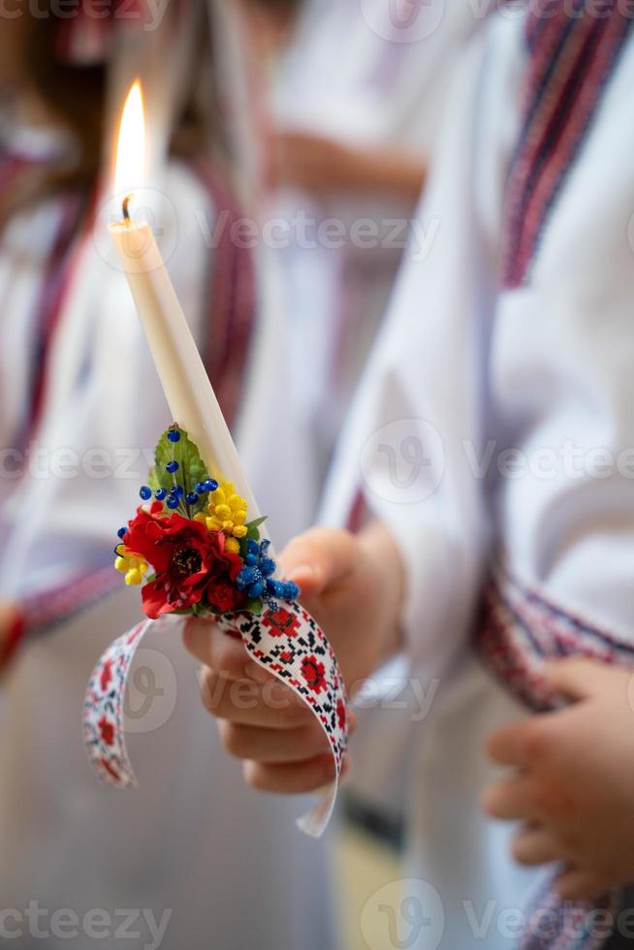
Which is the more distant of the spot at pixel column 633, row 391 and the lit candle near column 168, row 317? The spot at pixel column 633, row 391
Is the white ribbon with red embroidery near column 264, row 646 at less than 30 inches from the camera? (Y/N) Y
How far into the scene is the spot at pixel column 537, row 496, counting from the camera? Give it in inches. Around 22.8 inches
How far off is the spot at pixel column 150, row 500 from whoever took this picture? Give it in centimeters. Around 40.7 centimeters
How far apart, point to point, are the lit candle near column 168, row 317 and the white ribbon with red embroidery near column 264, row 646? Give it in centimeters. Around 10.9 centimeters
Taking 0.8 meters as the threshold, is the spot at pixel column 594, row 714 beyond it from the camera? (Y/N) N
